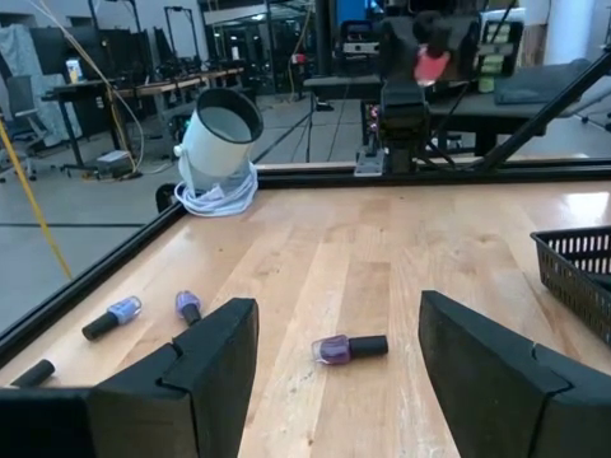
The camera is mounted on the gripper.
Q: Which one is more in the foreground, pixel (46, 71) or pixel (10, 289)?
A: pixel (10, 289)
Q: Using depth, how far is pixel (46, 71) from pixel (448, 276)? In meters, please. Number only.
A: 4.1
Q: how far apart pixel (36, 173) and pixel (110, 54)
In meters, please. Number only.
A: 1.7
